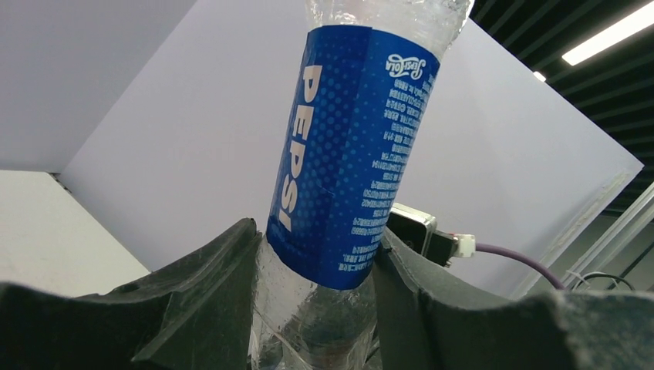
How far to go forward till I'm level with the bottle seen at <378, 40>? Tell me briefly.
Estimated 0.010 m.
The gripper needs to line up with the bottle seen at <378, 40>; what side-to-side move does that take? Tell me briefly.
For the bottle seen at <378, 40>: 0.020 m right.
